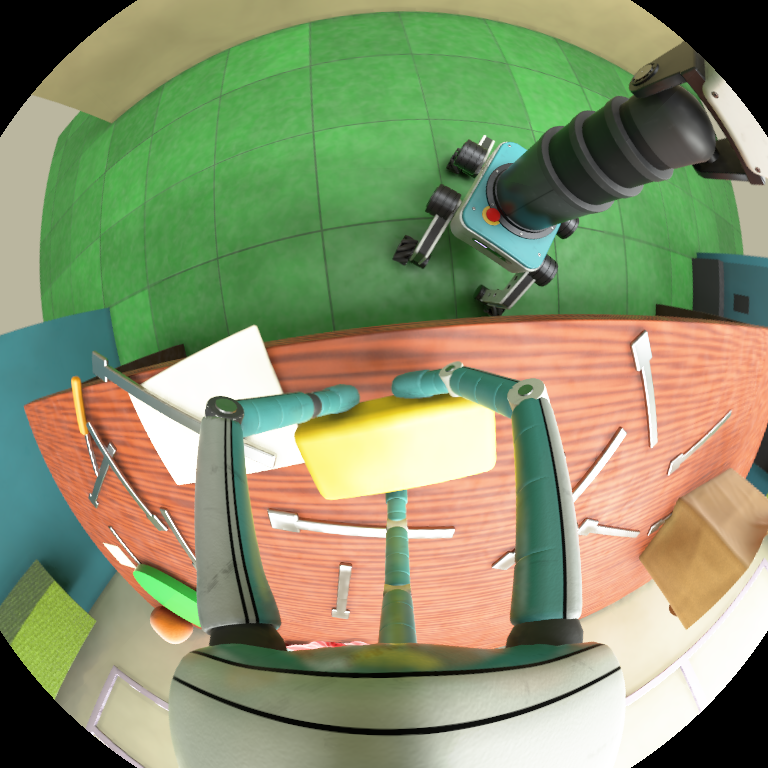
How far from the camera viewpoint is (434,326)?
22.1cm

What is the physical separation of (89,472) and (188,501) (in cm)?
32.3

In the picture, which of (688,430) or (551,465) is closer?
(551,465)

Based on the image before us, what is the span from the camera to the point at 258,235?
0.865 meters

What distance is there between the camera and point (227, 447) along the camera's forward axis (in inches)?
2.70

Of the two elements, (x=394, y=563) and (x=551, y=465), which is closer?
(x=551, y=465)

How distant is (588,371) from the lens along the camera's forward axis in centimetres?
22.9

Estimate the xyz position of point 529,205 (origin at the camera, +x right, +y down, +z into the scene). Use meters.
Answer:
(0.270, -0.331, 0.385)

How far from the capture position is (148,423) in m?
0.250

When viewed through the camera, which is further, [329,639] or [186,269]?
[186,269]

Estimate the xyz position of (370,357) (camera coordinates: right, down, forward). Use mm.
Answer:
(-11, -22, 229)

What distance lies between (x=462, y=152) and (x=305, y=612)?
1.082m

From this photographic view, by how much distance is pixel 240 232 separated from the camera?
857 mm

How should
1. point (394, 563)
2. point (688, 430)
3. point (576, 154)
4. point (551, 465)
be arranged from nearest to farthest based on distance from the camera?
point (551, 465) → point (394, 563) → point (576, 154) → point (688, 430)

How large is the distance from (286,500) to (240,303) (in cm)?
92.3

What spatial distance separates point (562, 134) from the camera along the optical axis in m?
0.214

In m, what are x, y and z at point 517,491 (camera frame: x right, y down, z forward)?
(0.034, 0.027, 0.061)

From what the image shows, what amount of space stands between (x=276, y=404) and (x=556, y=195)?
19.01 inches

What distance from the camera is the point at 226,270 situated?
0.905 meters

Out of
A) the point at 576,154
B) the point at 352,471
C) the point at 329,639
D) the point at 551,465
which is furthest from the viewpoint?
the point at 329,639

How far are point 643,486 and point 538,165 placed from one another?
0.547m

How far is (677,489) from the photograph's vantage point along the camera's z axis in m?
0.302

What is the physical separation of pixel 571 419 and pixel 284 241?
101.8cm
